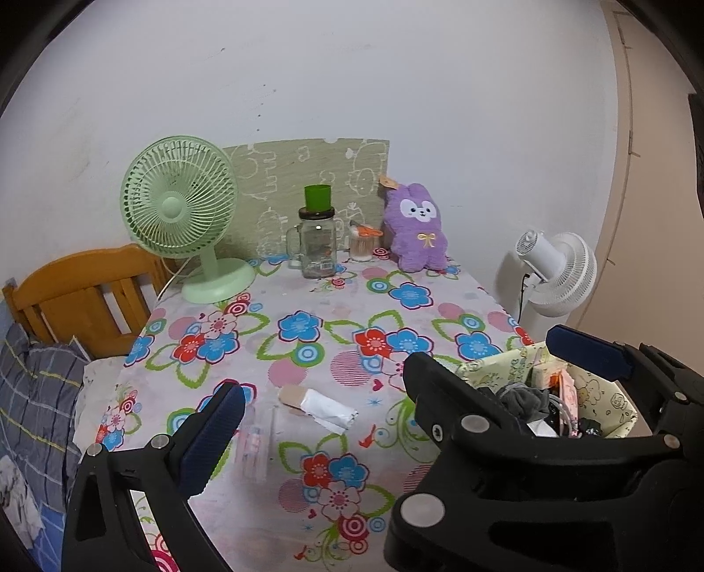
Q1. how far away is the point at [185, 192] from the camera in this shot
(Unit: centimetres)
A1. roughly 31.9 cm

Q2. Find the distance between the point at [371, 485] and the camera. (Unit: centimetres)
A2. roughly 22.6 cm

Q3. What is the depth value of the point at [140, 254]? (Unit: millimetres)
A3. roughly 504 mm

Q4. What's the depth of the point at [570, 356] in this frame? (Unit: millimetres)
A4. roughly 115 mm

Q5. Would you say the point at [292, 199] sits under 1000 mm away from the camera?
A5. yep

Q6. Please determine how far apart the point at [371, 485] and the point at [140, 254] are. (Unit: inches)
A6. roughly 26.9 in

